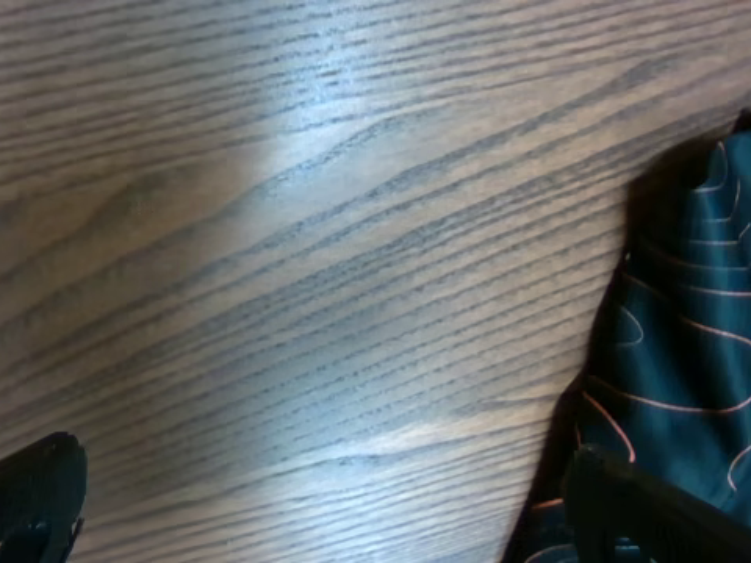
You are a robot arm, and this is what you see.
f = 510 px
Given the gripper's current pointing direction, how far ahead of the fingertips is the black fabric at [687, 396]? 94 mm.
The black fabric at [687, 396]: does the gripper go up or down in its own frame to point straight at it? Down.
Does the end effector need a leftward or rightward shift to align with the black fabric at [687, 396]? Right.
